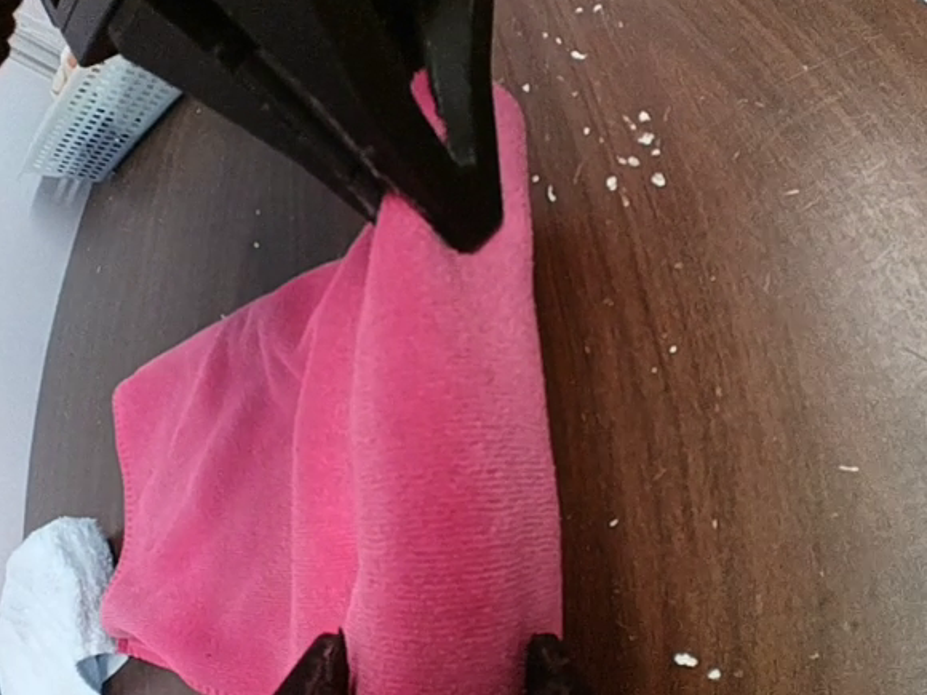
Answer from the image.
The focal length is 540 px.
Panning which way, left or right, would be a mistake if you want the cloth at x=48, y=660 centred in the shot? right
Say the cloth at x=48, y=660 is blown rightward. Does it drift toward the edge or the middle of the image? the middle
